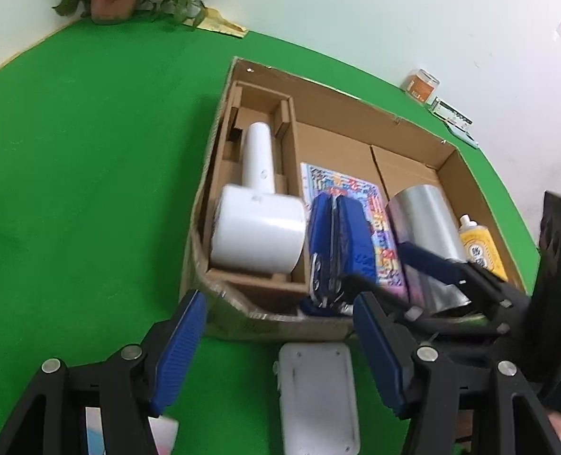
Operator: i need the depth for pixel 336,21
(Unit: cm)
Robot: about 69.8cm
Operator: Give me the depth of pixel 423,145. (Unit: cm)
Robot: about 48.9cm
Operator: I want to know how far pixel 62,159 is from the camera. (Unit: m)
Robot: about 0.267m
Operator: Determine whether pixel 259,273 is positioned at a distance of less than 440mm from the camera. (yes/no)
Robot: yes
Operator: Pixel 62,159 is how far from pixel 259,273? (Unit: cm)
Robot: about 27.5cm
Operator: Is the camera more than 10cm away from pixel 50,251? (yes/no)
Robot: yes
